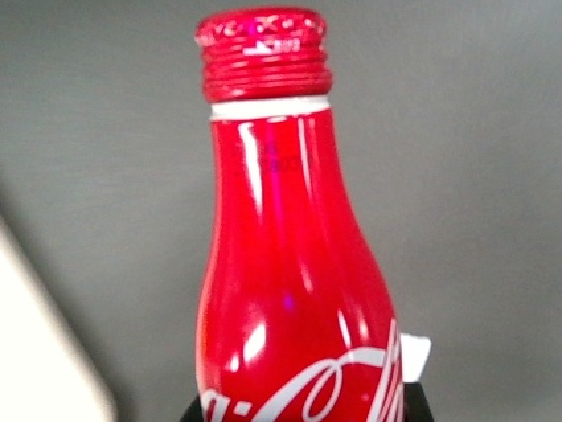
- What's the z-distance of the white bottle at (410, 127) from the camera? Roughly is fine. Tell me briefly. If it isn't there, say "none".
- none
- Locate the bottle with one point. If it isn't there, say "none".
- (294, 349)
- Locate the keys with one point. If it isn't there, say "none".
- none
